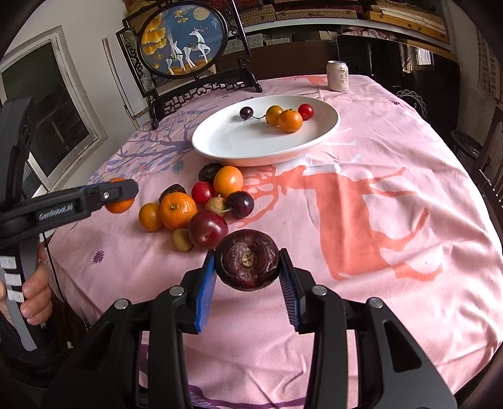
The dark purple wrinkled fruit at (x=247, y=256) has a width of 37 millimeters.
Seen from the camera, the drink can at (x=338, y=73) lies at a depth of 395 millimeters.
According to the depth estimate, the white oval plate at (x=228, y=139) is 334 millimeters from the camera.
